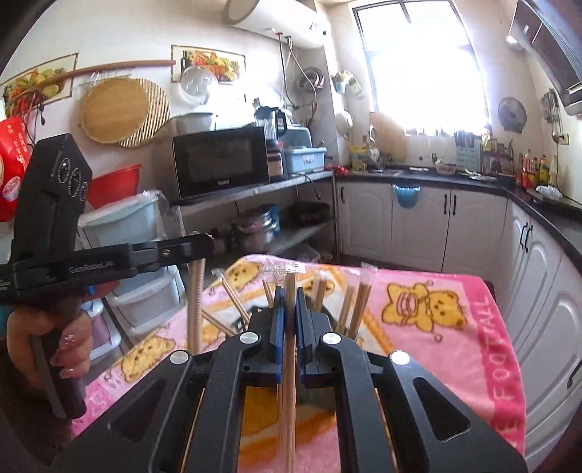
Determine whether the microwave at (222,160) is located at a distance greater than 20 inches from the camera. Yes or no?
yes
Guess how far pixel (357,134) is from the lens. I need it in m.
about 1.849 metres
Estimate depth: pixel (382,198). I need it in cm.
about 140.9 centimetres
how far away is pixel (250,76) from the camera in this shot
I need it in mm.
about 1290 millimetres
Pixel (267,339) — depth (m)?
about 0.081 metres
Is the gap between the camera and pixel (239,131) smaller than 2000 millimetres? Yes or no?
yes
